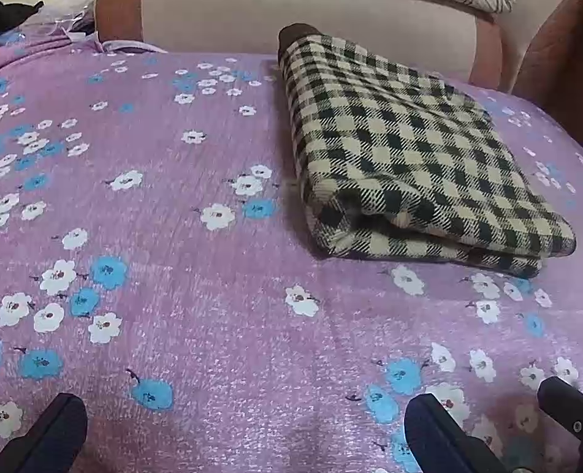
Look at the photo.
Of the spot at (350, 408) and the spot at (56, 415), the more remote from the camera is the spot at (350, 408).
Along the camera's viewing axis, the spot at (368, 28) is 24 in out.
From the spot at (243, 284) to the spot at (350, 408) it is 4 in.
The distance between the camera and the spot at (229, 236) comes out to 10 in.
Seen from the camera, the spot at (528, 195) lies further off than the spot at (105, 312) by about 4 in.
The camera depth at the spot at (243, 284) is 8 in.
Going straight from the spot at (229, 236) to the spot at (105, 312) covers 4 in.
